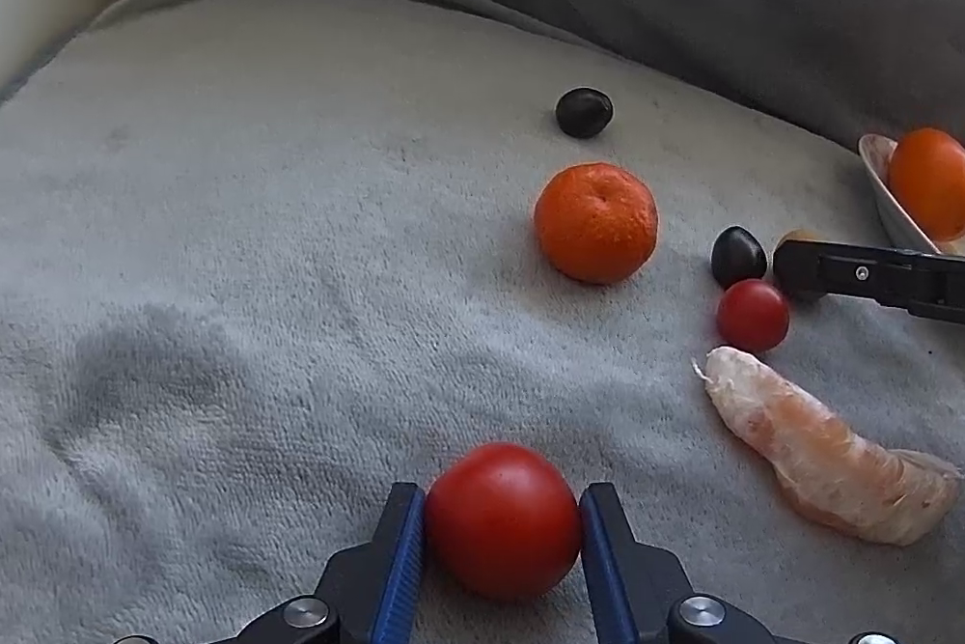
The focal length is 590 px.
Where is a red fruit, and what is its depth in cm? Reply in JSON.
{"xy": [502, 514], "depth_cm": 10.8}
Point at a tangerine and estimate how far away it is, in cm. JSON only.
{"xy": [592, 217], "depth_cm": 17.9}
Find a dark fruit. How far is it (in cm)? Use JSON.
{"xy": [737, 257], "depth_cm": 20.6}
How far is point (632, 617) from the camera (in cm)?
7.9
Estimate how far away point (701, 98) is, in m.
0.329
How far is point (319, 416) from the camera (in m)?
0.132
